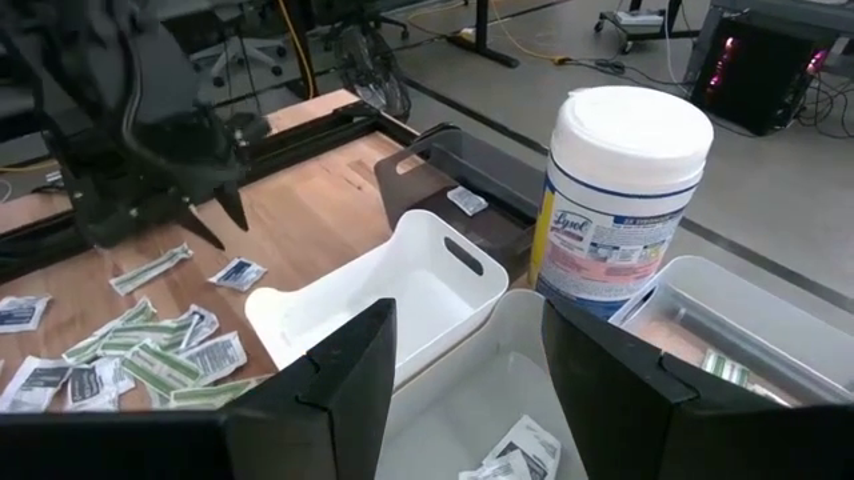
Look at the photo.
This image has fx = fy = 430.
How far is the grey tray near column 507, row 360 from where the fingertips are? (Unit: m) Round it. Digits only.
0.31

